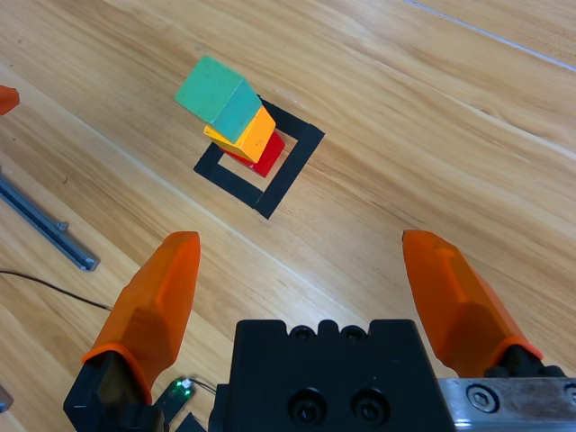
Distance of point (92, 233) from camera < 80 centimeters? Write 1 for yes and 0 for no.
1
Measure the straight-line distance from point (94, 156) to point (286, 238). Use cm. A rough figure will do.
25 centimeters
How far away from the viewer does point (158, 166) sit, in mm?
388 millimeters
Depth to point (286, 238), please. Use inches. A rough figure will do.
14 inches
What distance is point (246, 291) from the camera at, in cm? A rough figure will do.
35 centimeters
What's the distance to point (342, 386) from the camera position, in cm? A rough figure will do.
7 centimeters
